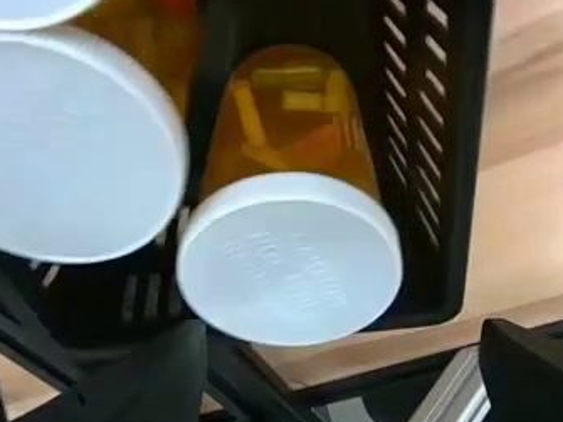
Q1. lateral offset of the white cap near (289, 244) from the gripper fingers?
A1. Left by 1.2 cm.

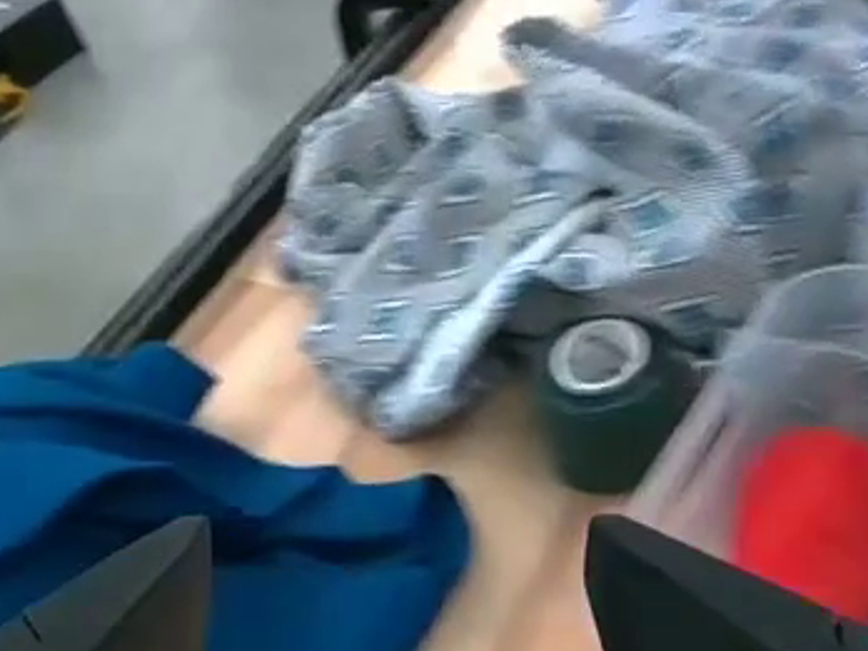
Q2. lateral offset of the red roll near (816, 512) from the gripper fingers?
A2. Right by 12.9 cm.

